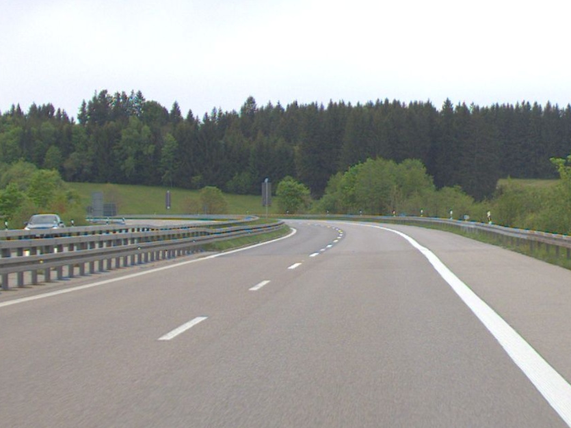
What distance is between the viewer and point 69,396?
18.9 meters

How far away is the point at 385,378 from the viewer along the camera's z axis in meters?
20.8

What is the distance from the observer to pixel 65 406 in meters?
18.1

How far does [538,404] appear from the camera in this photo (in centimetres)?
1812

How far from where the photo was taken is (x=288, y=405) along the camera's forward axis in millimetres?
18198

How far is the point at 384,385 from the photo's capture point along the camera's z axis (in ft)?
65.5

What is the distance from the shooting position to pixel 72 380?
2073 centimetres

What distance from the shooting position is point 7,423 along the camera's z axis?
16.7 meters

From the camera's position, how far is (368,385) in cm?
1997

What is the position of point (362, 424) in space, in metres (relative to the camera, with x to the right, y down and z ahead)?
(0.54, 1.48, 16.51)
